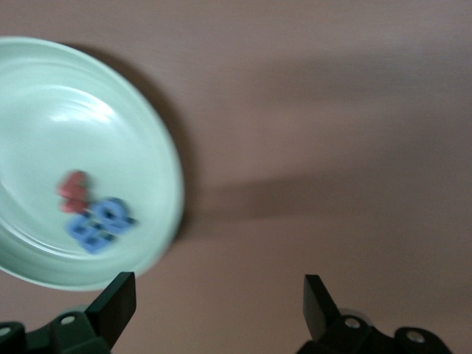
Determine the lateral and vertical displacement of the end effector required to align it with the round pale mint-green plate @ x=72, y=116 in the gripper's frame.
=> left by 119 mm, up by 107 mm
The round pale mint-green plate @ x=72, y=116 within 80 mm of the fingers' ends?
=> no
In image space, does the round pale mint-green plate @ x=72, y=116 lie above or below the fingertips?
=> above
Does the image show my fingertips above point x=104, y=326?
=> yes
